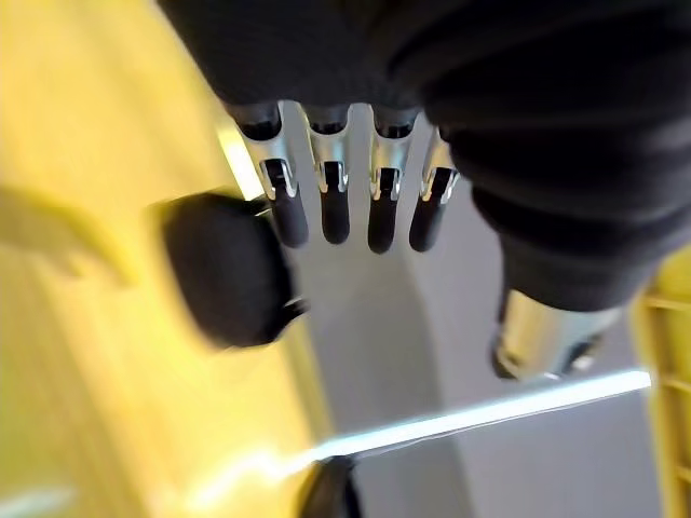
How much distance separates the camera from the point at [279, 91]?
approx. 8.0 cm

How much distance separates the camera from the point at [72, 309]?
approx. 18.5 cm

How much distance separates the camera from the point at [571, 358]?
approx. 10.1 cm

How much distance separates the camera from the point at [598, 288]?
approx. 7.1 cm

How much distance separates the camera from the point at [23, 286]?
approx. 16.8 cm

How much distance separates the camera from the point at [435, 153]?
approx. 14.9 cm

